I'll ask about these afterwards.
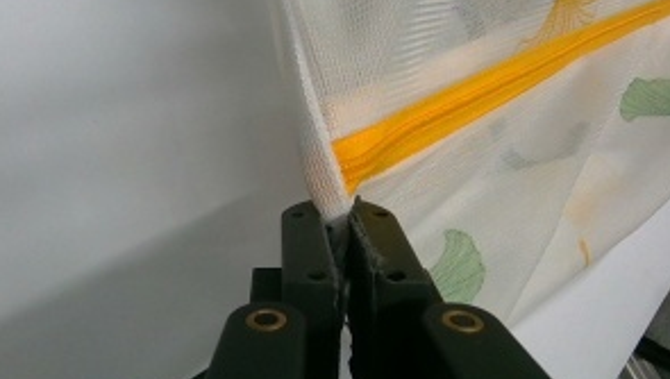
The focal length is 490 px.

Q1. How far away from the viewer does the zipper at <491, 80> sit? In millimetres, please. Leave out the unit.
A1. 208

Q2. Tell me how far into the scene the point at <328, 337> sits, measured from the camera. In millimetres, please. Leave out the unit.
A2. 76

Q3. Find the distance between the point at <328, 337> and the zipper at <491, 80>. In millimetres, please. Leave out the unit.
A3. 161

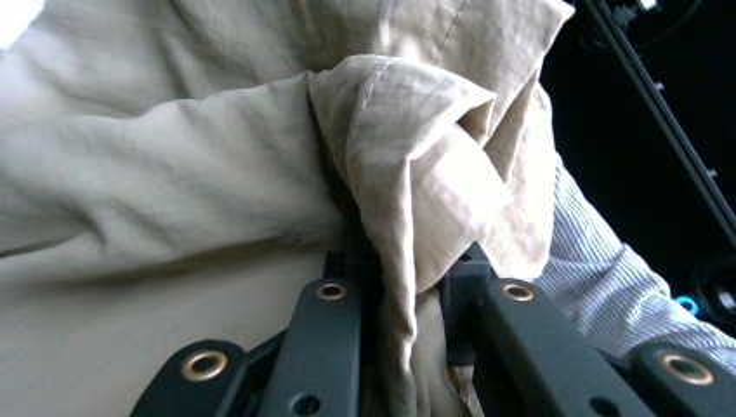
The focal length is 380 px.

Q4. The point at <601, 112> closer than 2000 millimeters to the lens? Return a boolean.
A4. True

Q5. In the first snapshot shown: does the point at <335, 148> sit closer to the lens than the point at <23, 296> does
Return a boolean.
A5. False

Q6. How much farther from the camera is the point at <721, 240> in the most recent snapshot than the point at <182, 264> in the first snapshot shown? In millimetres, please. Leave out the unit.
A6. 1056

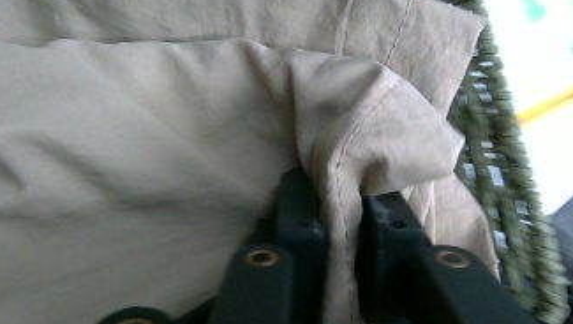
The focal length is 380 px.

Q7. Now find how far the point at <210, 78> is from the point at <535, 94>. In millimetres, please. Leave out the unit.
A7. 342

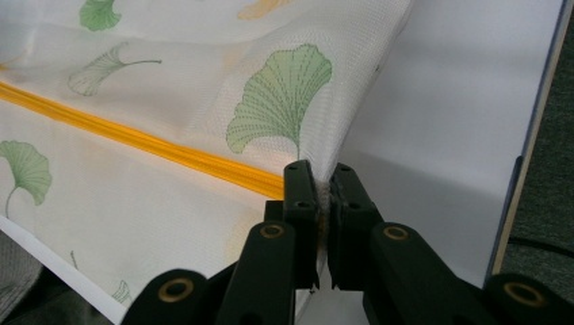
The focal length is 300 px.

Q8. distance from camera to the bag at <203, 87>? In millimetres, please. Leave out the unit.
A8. 167

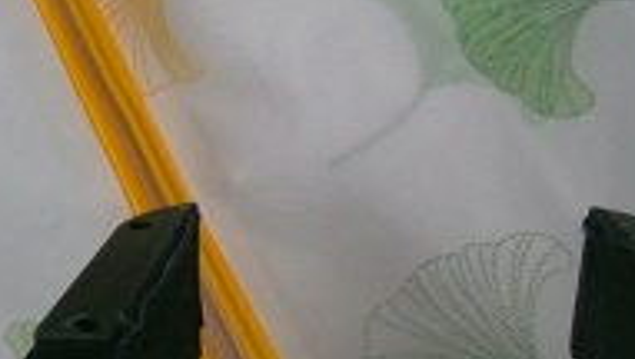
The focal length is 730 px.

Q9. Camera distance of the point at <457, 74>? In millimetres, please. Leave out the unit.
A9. 167

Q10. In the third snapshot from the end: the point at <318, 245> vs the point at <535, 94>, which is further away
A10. point at <535, 94>

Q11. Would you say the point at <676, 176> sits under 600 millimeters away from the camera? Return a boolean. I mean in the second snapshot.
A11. False

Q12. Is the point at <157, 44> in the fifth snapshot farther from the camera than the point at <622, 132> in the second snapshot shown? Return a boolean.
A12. False

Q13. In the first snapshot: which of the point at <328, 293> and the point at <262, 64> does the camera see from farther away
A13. point at <262, 64>

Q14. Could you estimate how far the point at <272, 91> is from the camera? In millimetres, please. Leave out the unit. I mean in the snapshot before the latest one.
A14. 125

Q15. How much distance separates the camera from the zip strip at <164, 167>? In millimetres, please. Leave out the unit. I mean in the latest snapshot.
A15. 171

